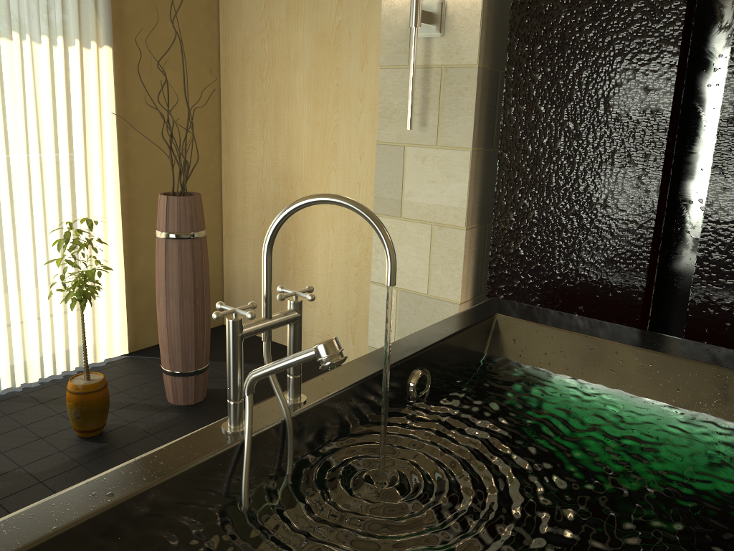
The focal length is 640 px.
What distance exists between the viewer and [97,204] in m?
3.22

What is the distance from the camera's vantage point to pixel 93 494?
1011 mm

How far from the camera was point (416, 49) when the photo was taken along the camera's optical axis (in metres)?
2.42

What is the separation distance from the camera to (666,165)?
6.84 ft

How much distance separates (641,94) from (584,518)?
1440mm

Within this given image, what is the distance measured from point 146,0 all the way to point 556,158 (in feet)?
7.51

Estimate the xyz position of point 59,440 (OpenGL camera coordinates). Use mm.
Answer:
(-1266, -716, -2613)

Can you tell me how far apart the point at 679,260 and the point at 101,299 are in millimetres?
2721

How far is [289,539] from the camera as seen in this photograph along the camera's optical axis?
1.10m

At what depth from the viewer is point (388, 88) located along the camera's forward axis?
2638 millimetres

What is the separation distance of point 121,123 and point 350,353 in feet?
5.56

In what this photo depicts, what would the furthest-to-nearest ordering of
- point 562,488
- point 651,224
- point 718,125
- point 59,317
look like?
point 59,317 → point 651,224 → point 718,125 → point 562,488

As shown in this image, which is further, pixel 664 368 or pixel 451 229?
pixel 451 229

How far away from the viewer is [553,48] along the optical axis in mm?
2218

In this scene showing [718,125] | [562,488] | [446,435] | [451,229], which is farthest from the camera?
[451,229]

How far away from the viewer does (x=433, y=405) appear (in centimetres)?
162

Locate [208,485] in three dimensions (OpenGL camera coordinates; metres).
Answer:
(-0.29, -0.39, -1.14)

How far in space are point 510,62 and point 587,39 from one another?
0.28 metres

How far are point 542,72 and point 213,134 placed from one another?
215 cm

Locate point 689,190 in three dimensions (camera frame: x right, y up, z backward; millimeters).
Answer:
(1161, 271, -2290)

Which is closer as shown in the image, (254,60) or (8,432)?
(8,432)

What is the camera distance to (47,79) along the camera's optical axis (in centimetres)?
292

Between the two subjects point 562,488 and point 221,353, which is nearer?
point 562,488
